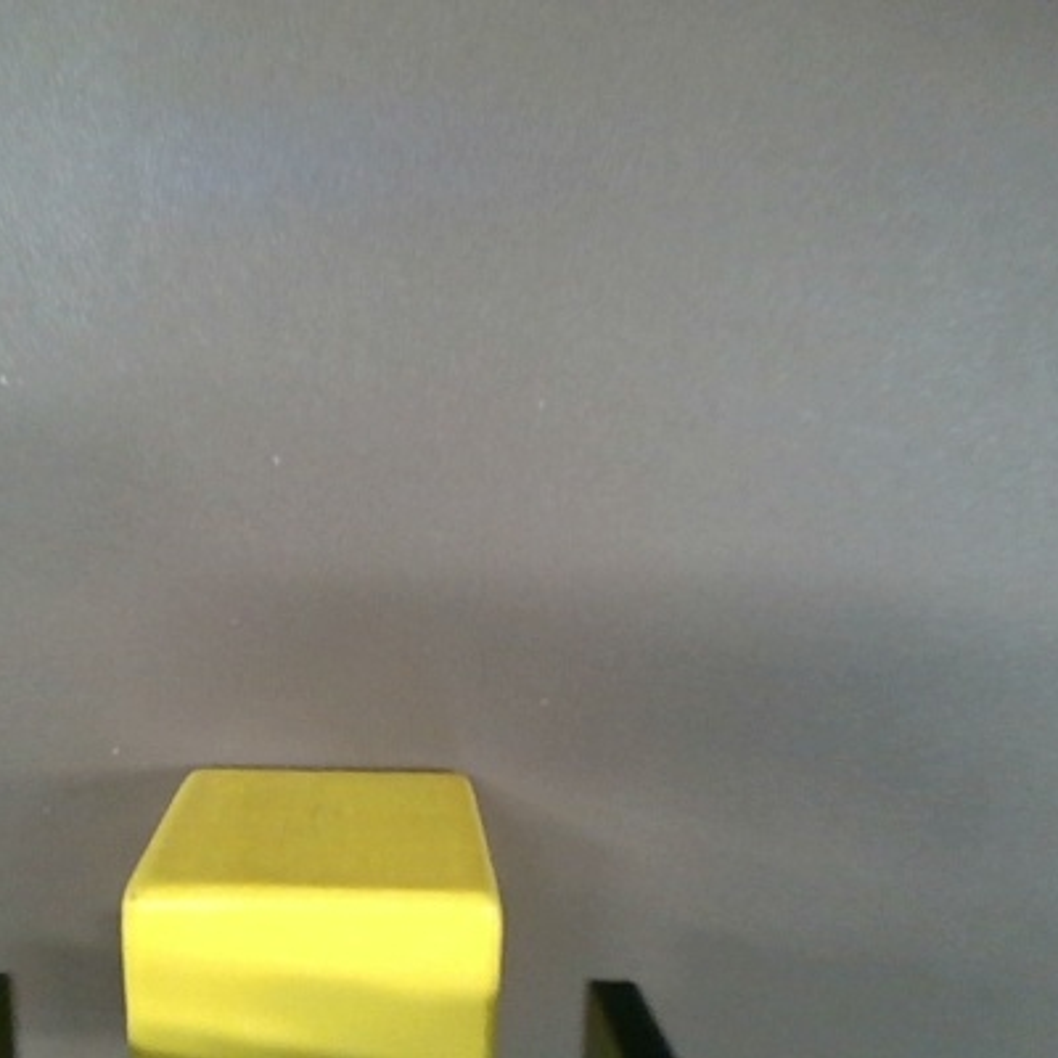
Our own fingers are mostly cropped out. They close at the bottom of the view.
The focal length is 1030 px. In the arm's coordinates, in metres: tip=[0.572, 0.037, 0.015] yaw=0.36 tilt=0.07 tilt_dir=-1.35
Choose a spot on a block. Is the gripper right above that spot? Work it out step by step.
Block: pixel (310, 993)
Where the gripper would land: (309, 1011)
Error right in the image ~ 0.002 m
Error up in the image ~ 0.020 m
Image right, in the arm's axes = (cos(yaw), sin(yaw)) = (cos(0.36), sin(0.36)) = (0.936, 0.352)
Image up, in the arm's axes = (-sin(yaw), cos(yaw)) = (-0.352, 0.936)
Move = error right * image right + error up * image up = 0.002 * (0.936, 0.352) + 0.020 * (-0.352, 0.936) = (-0.005, 0.019) m
Target = tip + move = (0.572, 0.037) + (-0.005, 0.019) = (0.567, 0.056) m
Length of the move = sqrt((-0.005)**2 + 0.019**2) = 0.01965 m
Lined up (within 0.02 m)? 0.01965 < 0.02, so yes
